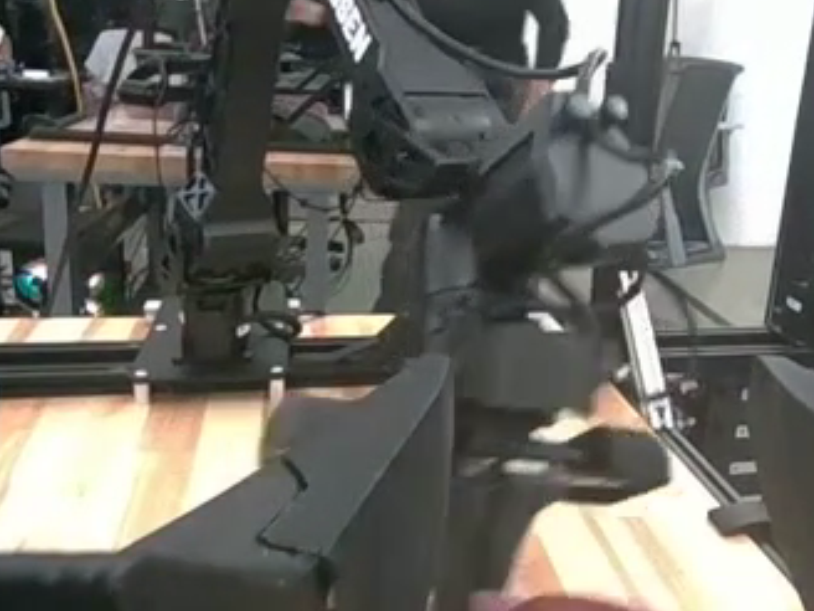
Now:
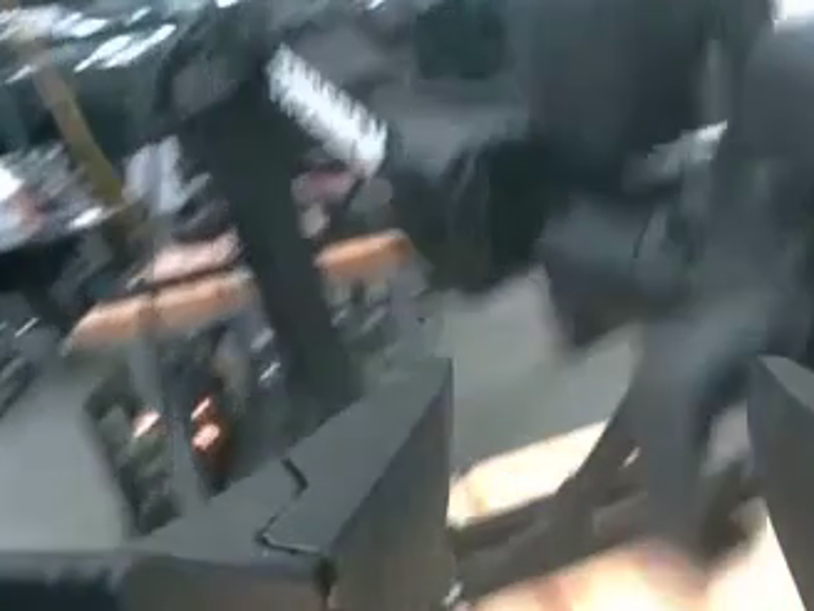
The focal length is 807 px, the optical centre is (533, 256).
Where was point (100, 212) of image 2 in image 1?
[46, 75]
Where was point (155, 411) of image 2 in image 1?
[48, 259]
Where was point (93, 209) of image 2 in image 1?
[38, 70]
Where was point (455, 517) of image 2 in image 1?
[299, 335]
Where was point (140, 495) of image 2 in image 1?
hidden
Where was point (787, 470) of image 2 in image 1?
on the gripper
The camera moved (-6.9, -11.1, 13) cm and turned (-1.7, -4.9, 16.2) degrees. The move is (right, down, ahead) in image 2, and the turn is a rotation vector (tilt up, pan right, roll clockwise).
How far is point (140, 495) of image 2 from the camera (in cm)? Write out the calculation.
In image 1: hidden, so can't triangulate
Depth by eye ≈ 239.0 cm
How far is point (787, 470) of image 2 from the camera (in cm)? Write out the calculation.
In image 1: it moves with the camera, so can't triangulate
Depth by eye ≈ 9.3 cm
